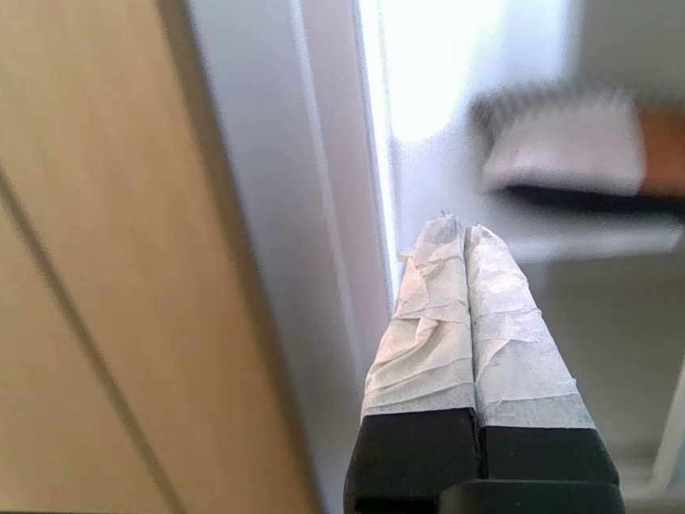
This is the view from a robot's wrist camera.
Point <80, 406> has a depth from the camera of 0.586 m.
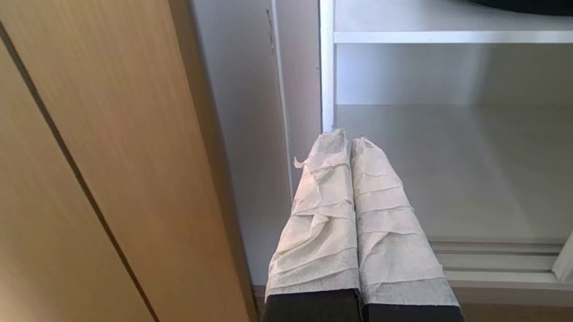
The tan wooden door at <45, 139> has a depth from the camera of 0.482 m.
